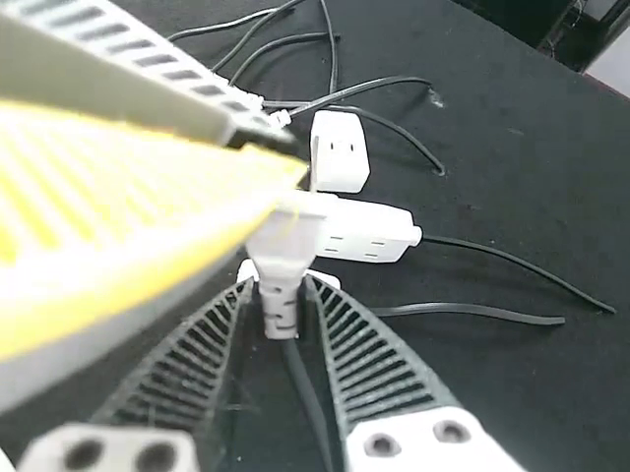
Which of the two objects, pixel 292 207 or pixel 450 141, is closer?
pixel 292 207

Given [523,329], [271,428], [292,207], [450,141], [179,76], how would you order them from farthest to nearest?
[450,141], [523,329], [271,428], [292,207], [179,76]

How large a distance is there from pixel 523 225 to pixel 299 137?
15.1 centimetres

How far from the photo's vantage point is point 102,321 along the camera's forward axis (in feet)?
0.127

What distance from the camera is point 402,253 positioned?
0.779ft

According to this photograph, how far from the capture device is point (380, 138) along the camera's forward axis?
294mm

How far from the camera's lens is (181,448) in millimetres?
71

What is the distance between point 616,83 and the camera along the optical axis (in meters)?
1.385

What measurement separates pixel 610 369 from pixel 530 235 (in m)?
0.085

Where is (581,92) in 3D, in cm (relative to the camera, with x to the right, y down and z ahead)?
(21.9, -11.2, 36.2)

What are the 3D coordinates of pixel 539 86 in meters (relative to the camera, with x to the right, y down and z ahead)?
(0.182, -0.115, 0.355)

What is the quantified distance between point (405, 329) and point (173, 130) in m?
0.191

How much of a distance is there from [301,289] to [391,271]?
0.434ft

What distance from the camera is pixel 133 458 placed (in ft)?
0.223

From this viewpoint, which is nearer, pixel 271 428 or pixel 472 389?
pixel 271 428

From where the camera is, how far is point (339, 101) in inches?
11.80

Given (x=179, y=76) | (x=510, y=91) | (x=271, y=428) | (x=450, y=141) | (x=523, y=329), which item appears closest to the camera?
(x=179, y=76)

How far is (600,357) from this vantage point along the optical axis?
0.247m

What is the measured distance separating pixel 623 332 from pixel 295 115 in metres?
0.229

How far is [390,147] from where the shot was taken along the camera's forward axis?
0.958 ft

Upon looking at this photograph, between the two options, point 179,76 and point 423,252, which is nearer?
point 179,76

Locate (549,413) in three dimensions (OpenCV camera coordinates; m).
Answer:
(0.120, 0.091, 0.225)

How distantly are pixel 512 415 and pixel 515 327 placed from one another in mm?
47
